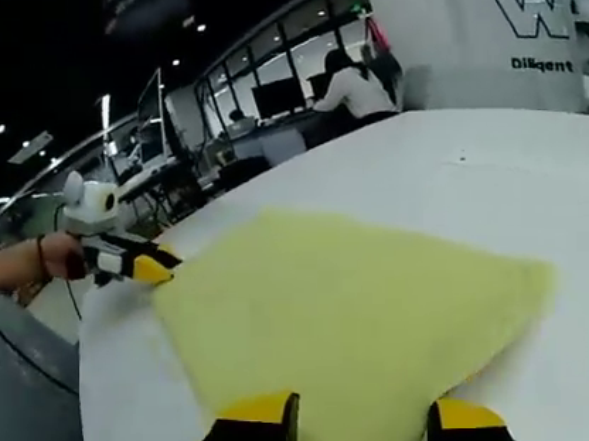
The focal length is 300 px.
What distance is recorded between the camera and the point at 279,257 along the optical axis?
0.996 feet

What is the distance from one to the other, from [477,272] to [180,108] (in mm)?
6041

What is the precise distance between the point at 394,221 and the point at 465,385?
203 millimetres

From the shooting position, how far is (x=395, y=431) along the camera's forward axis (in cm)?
10.1

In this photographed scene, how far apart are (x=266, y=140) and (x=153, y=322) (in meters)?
2.305

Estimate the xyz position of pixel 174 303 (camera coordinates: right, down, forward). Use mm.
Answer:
(-135, 85, 302)

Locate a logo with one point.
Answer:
(545, 14)

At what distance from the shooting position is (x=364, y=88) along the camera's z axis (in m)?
1.967

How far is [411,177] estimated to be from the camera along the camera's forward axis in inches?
15.68

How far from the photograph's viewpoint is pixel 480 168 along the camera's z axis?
0.355 meters

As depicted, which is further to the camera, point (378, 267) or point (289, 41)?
point (289, 41)

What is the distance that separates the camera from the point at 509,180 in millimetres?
298

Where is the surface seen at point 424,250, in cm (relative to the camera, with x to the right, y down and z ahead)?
(10.6, 2.4, 22.8)

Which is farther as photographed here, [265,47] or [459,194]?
[265,47]

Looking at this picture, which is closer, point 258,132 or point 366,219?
point 366,219

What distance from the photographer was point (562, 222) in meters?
0.190

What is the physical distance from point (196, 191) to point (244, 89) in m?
4.897

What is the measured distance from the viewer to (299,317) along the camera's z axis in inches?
8.15
